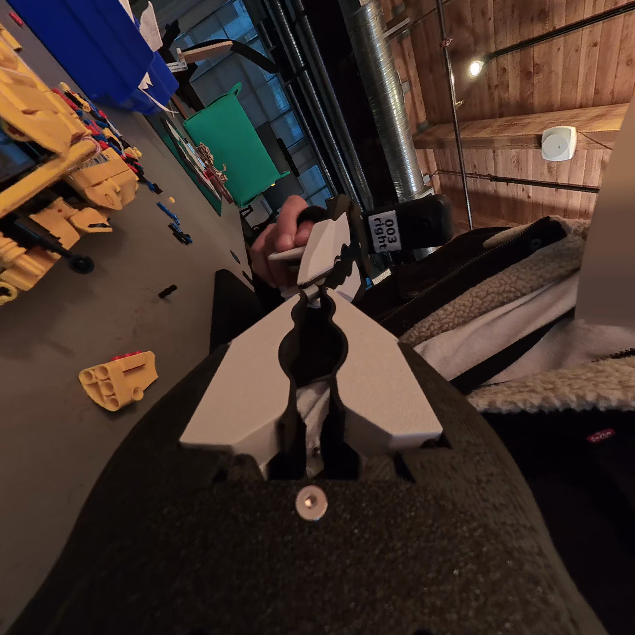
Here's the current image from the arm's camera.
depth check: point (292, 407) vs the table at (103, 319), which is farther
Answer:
the table at (103, 319)
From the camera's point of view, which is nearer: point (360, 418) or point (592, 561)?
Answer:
point (360, 418)
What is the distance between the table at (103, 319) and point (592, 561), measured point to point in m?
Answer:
roughly 0.304 m
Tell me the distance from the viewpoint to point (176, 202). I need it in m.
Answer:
roughly 0.431 m
